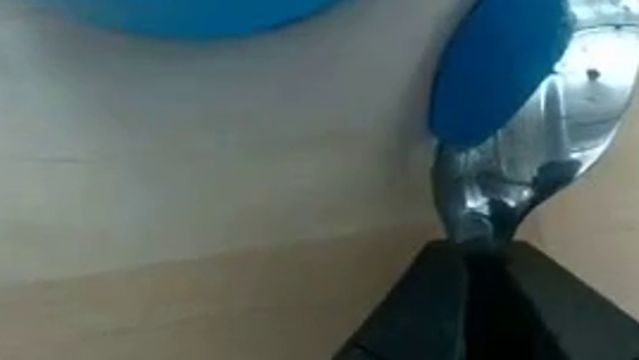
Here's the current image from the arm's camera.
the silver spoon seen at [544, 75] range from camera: 4.2 inches
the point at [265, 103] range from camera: 5.1 inches
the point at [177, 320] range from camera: 5.0 inches
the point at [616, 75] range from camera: 4.1 inches
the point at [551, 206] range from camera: 4.7 inches
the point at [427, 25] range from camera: 5.1 inches
